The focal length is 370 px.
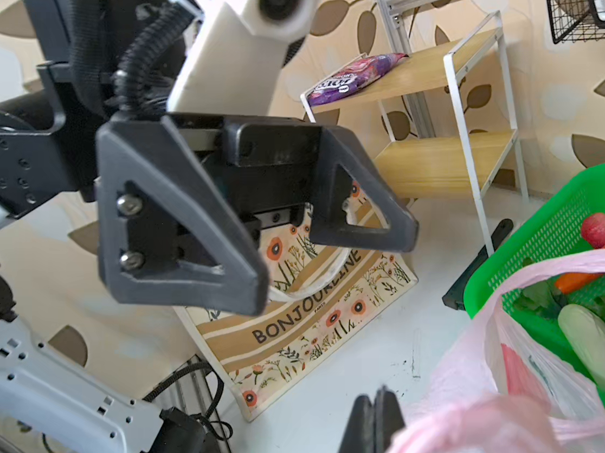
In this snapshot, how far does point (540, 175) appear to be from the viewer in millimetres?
681

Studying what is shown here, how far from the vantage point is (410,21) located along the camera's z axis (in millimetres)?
777

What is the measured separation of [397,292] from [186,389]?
435 mm

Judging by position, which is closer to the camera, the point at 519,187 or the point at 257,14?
the point at 257,14

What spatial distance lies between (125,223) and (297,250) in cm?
40.9

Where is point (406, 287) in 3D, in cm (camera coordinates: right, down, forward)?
(20.1, 10.7, 67.0)

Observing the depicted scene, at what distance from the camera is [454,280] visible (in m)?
0.623

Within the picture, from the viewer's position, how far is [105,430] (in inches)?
17.27

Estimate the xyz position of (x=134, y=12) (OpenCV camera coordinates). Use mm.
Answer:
(-86, -106, 208)

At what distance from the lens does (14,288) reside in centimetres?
68.6

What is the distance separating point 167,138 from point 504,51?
1.982ft

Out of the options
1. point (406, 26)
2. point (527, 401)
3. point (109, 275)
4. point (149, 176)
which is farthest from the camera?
point (406, 26)

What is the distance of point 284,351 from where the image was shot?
0.608 m

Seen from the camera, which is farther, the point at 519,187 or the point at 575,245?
the point at 519,187

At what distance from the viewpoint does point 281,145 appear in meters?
0.194

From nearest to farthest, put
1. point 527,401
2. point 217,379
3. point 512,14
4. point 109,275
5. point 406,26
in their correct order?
point 527,401
point 109,275
point 512,14
point 217,379
point 406,26

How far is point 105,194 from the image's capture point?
0.150m

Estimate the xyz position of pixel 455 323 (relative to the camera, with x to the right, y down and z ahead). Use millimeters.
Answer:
(247, 146, 554)

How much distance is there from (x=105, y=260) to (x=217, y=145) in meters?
0.065

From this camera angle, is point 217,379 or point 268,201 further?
point 217,379

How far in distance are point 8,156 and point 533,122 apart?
746mm

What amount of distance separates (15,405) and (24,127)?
0.948ft

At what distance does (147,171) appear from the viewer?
135mm
